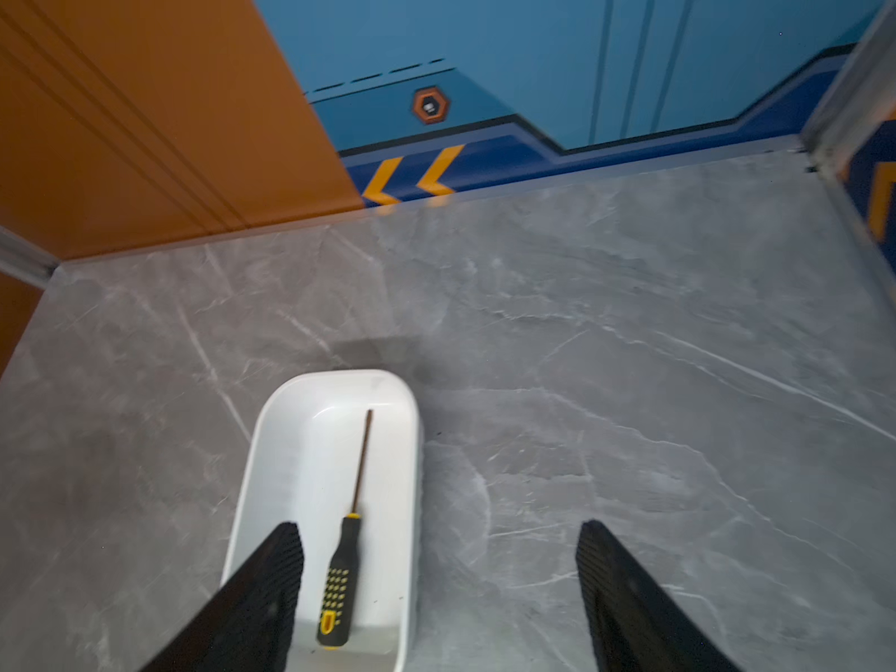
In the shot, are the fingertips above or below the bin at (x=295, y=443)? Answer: below
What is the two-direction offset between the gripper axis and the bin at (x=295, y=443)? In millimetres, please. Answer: left: 169; down: 190
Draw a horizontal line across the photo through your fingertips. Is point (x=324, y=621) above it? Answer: no
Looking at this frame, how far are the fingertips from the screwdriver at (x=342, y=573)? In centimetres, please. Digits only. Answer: 30.0
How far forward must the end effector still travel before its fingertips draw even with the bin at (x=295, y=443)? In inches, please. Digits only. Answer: 9.7
